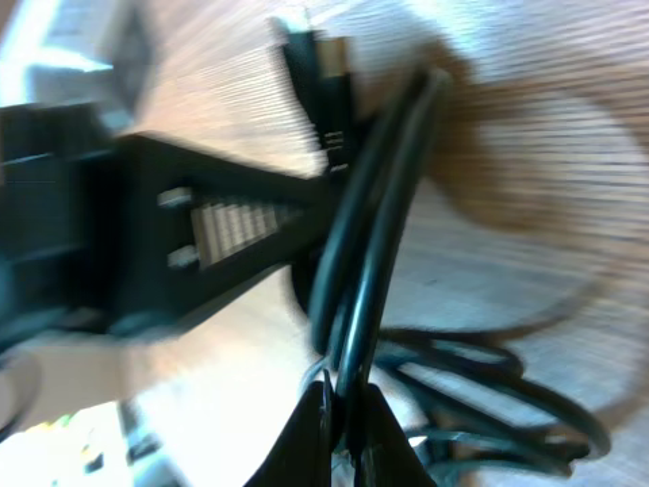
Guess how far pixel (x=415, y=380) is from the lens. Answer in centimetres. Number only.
17.4
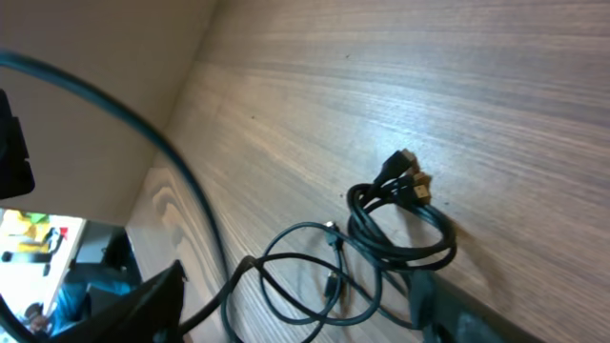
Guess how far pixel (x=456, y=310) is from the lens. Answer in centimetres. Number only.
7.2
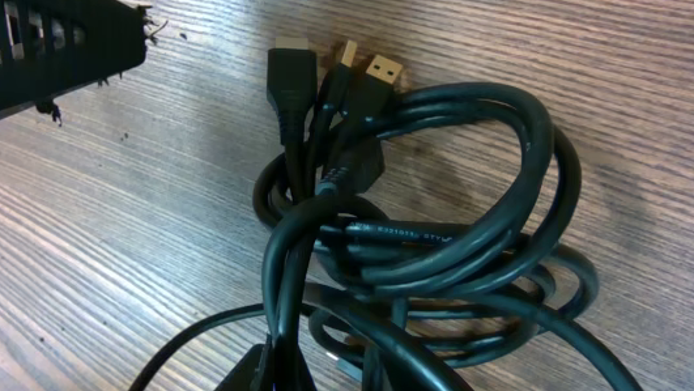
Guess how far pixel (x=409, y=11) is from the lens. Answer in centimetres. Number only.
17.3
